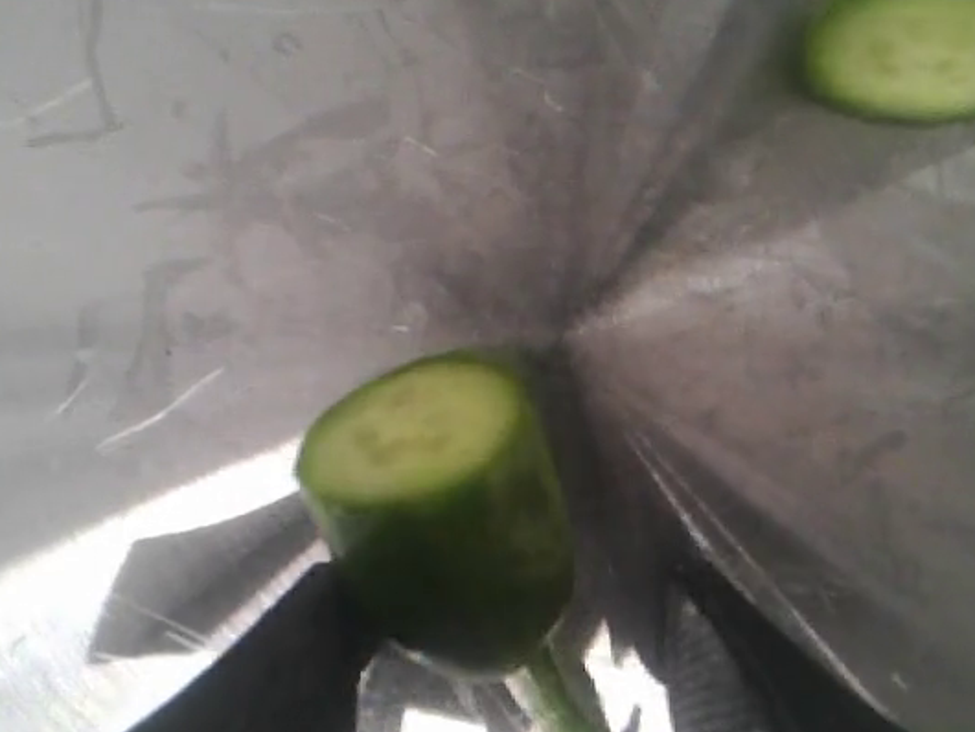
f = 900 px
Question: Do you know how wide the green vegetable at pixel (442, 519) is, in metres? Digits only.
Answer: 0.026

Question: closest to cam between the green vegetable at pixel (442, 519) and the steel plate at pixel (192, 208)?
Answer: green vegetable

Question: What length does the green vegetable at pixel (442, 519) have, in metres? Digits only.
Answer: 0.037

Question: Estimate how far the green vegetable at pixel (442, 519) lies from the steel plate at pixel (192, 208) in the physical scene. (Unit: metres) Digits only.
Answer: 0.057

